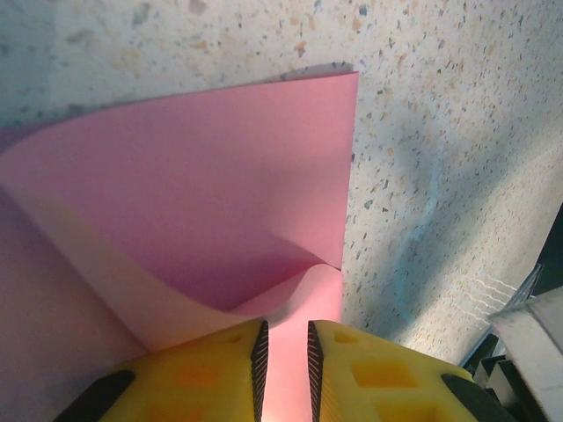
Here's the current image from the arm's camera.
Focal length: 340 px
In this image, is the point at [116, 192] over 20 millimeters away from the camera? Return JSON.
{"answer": true}

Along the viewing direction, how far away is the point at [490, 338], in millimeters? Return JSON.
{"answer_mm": 420}

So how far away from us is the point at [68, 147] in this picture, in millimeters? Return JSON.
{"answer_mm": 47}

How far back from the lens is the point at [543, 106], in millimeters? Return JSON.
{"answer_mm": 216}

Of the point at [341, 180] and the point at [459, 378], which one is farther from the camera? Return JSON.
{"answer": "point at [341, 180]"}

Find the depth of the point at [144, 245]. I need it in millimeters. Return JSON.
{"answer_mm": 60}

